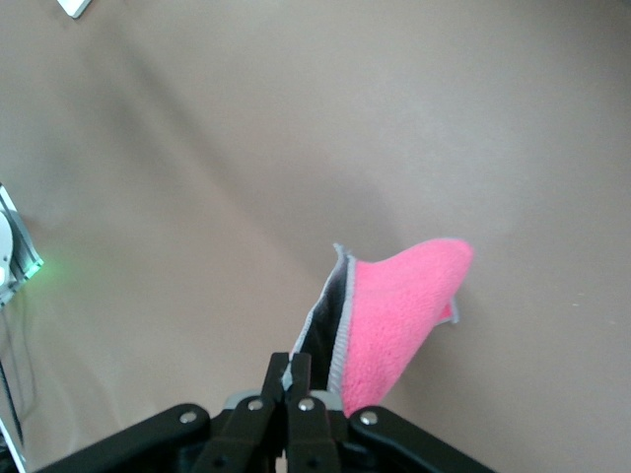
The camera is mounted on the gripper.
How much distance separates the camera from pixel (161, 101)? Depth: 62.5cm.
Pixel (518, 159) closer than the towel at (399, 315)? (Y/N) N.
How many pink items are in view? There is one pink item in view.
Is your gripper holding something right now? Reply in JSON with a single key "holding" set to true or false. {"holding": true}
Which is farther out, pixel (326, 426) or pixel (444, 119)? Pixel (444, 119) is further away.
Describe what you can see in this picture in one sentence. A black gripper is pinching a folded pink cloth with a grey edge above a plain beige surface, with part of some equipment and a green glow at the left edge.
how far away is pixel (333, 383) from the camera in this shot The camera is 19.7cm from pixel (333, 383).
